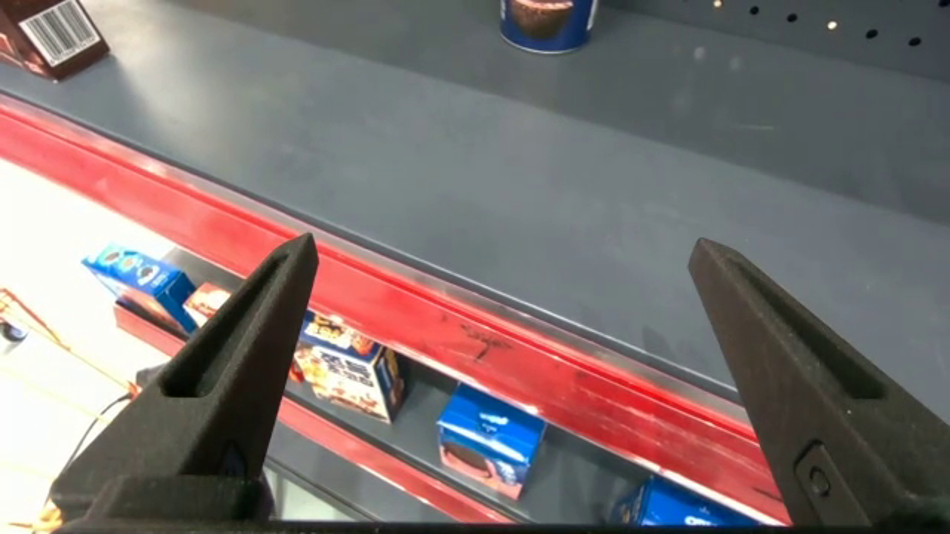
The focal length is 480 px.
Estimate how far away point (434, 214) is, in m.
0.259
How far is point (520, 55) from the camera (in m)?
0.349
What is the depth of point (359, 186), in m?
0.269
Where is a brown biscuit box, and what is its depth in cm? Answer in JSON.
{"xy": [51, 37], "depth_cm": 31.6}
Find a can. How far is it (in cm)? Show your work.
Location: (545, 24)
Edges: (500, 26), (591, 26)
Span in pixels = 591 - 500 = 91 px
Physical span ≈ 6.7 cm
Depth = focal length * physical span / span in pixels = 480 * 6.7 / 91 = 35.3 cm
